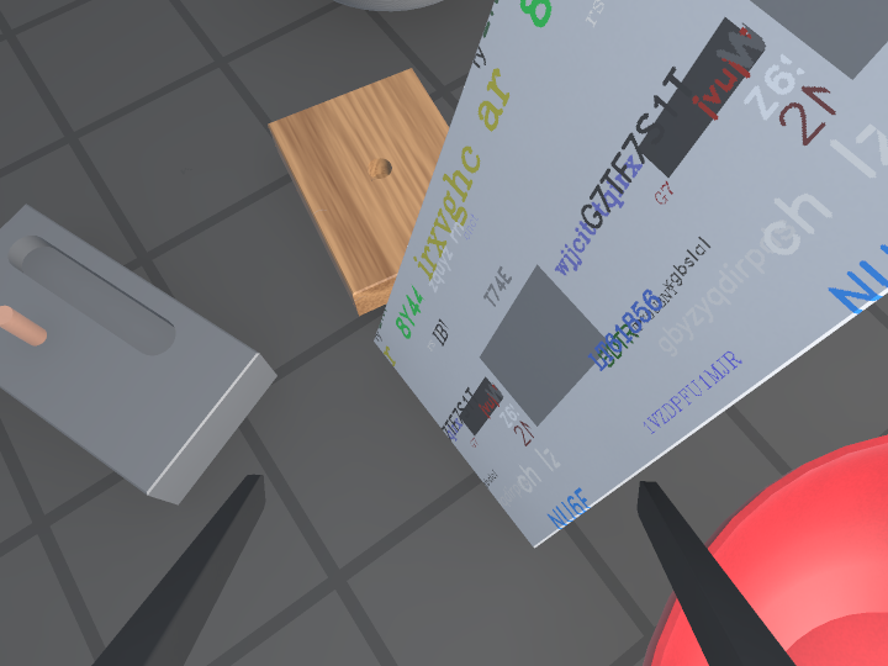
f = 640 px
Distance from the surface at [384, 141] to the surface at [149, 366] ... 0.10 m
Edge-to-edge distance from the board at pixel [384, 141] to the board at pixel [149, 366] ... 0.03 m
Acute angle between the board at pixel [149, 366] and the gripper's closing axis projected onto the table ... 31 degrees
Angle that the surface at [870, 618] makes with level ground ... 1 degree
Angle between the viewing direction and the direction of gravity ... 22 degrees
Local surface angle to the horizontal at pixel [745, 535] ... 52 degrees
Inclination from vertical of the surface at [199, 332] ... 90 degrees
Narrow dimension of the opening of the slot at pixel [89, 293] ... 0.01 m
